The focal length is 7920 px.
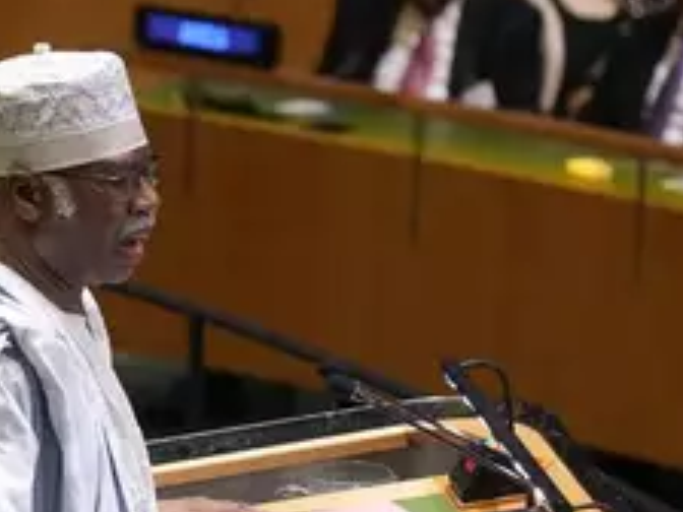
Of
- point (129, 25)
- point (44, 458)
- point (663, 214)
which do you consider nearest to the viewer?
point (44, 458)

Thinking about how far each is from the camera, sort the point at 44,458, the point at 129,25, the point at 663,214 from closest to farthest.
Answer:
1. the point at 44,458
2. the point at 663,214
3. the point at 129,25

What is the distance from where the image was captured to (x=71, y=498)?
720 cm

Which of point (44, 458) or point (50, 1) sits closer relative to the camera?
point (44, 458)

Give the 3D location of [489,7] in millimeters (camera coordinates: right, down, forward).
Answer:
(314, -528, 16839)

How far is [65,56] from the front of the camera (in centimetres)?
725

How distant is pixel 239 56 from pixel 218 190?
0.35 m

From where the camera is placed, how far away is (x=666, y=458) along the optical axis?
15071mm

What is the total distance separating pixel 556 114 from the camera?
55.2 feet

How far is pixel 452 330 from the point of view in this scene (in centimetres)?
1561

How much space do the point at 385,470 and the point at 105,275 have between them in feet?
3.47

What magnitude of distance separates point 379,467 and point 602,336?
6.86 m

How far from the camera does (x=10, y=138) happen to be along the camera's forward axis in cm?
719

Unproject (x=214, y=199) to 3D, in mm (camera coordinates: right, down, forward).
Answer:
(-258, -115, 16179)

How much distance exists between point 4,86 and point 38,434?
1.04ft

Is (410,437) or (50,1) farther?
(50,1)

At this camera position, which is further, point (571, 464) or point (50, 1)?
point (50, 1)

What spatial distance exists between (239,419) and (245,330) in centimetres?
451

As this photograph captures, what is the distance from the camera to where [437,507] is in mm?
7903

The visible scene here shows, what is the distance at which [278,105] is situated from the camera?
1605 centimetres

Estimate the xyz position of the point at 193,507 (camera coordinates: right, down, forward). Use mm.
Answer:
(-147, 251, 7896)

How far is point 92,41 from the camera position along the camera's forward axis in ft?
64.1

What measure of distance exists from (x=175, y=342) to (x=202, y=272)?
27 cm
